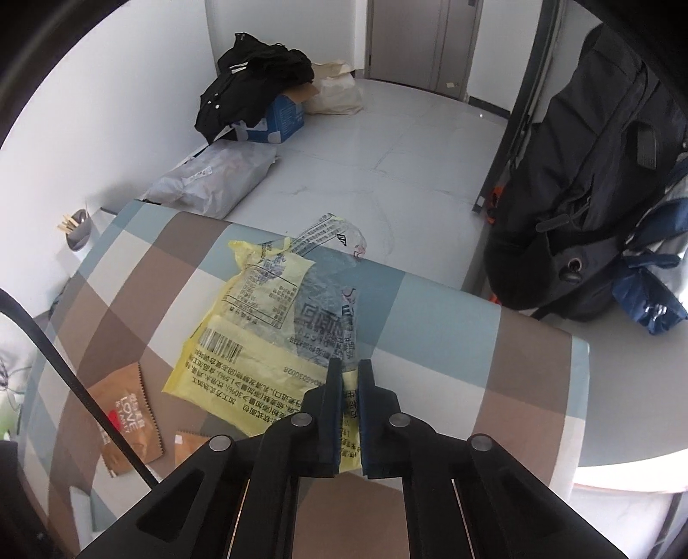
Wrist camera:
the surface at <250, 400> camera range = 114 mm
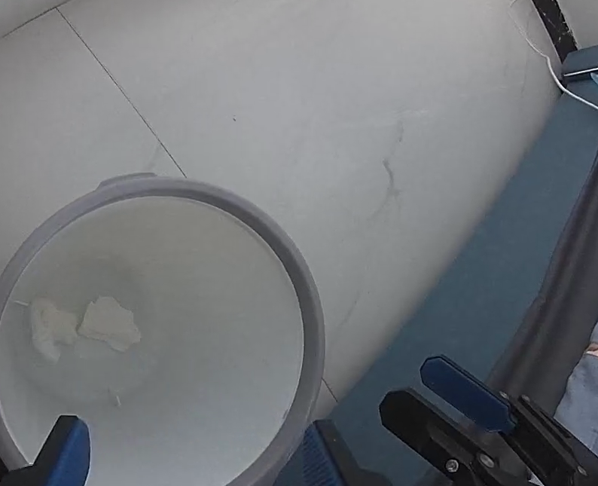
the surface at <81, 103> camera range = 418 mm
